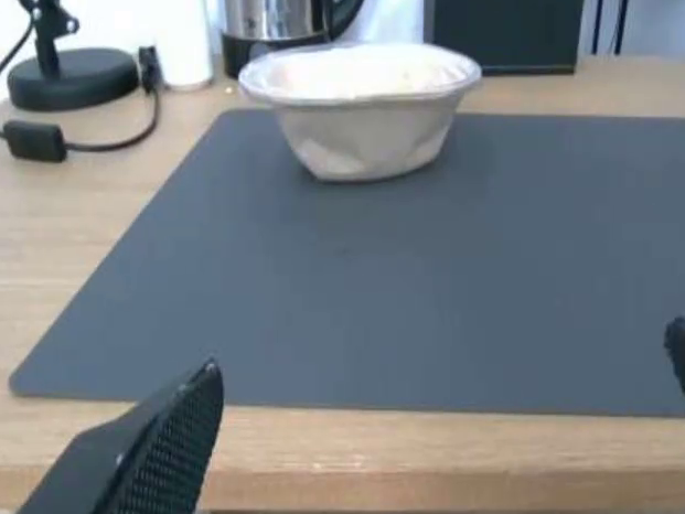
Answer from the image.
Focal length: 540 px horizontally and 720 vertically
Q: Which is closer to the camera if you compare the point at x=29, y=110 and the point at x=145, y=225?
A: the point at x=145, y=225
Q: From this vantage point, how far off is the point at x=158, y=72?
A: 716 mm
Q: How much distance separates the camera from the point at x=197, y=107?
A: 648 mm
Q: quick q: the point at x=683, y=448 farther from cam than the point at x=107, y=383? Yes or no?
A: no
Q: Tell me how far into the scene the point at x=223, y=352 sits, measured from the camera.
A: 294 mm
